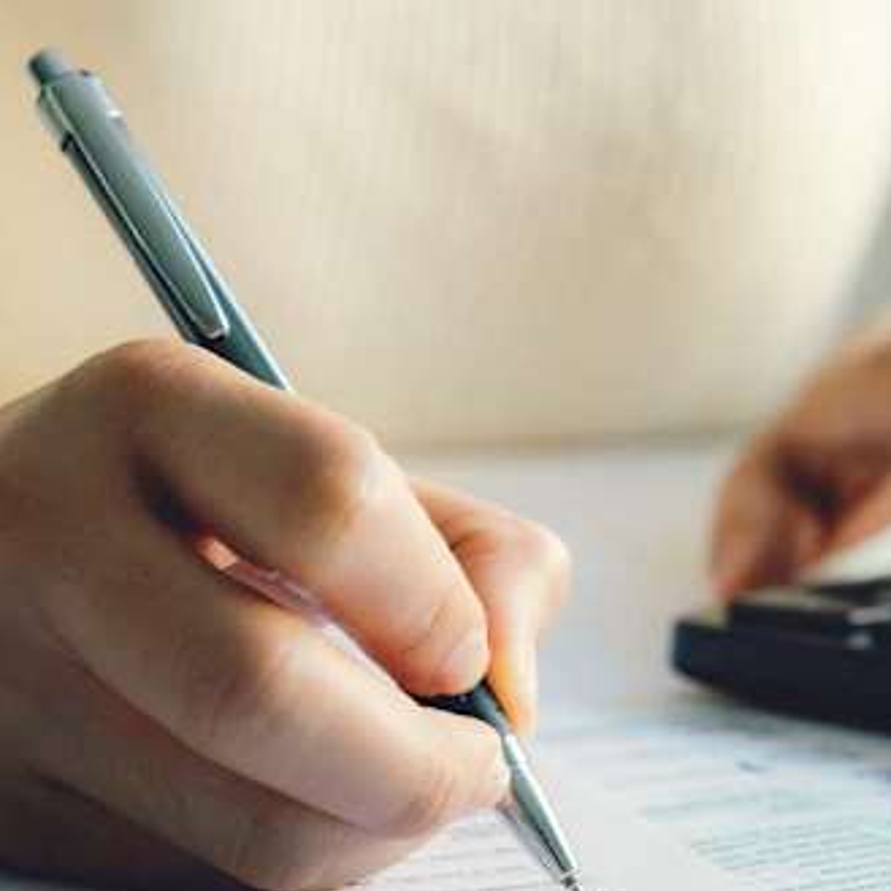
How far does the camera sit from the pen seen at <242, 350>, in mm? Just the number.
396

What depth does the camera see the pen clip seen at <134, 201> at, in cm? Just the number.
40.1

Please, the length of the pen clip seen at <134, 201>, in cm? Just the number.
4.1

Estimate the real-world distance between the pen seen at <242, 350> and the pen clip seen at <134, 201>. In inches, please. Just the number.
1.0

